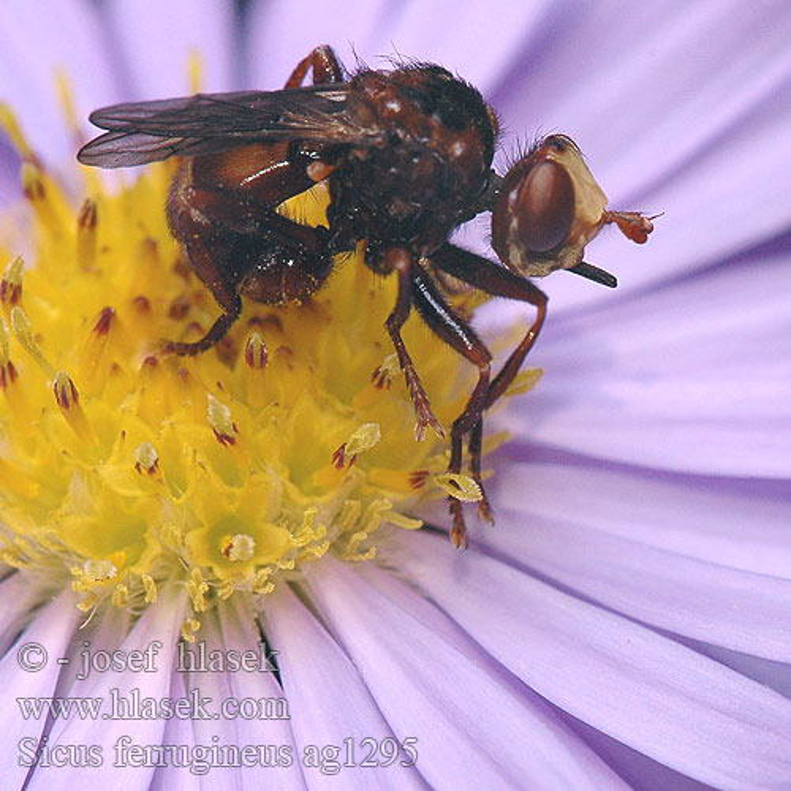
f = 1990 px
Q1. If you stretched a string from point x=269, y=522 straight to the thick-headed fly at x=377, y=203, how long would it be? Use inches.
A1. 0.3 inches

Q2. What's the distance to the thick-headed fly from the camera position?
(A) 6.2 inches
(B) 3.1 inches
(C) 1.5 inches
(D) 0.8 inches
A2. C

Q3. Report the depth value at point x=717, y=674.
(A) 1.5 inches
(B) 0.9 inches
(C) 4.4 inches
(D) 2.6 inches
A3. A

